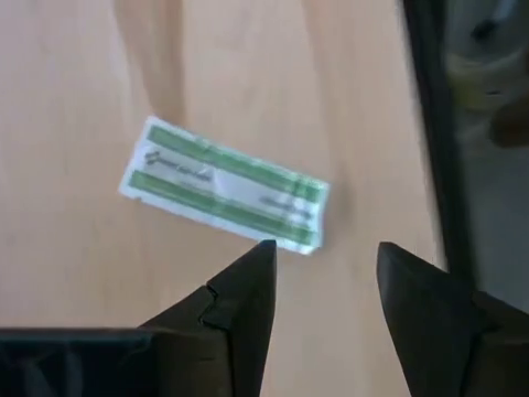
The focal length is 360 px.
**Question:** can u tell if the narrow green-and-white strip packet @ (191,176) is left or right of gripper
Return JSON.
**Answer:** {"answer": "left"}

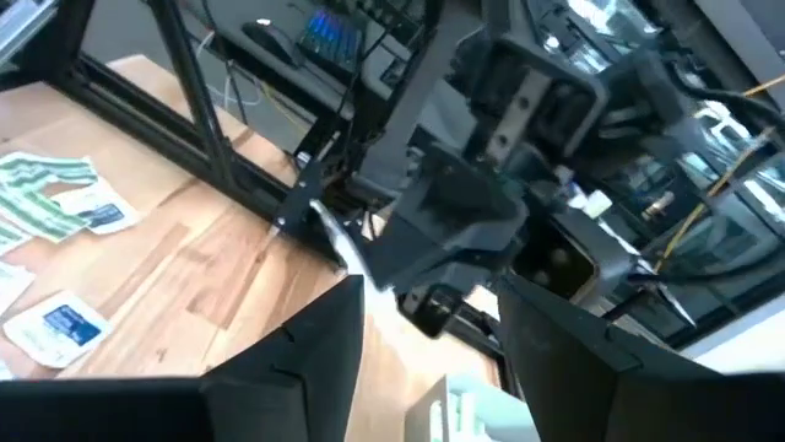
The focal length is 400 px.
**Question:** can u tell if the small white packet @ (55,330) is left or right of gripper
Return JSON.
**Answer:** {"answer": "left"}

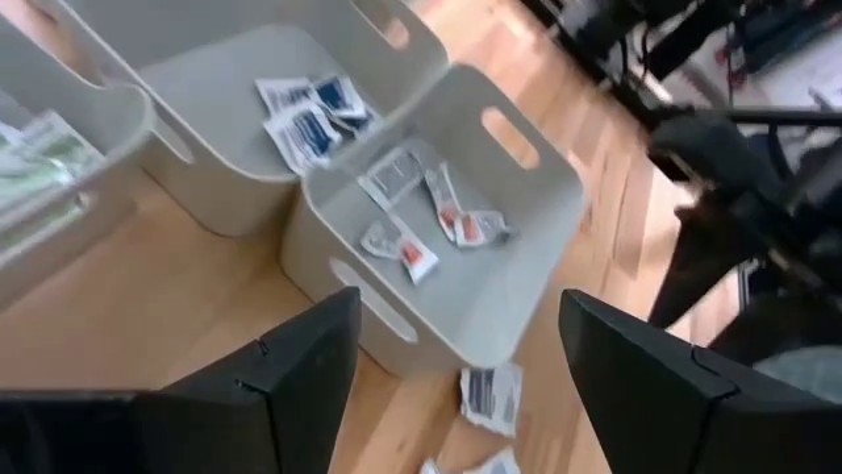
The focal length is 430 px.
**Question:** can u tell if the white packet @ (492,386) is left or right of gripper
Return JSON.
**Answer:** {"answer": "right"}

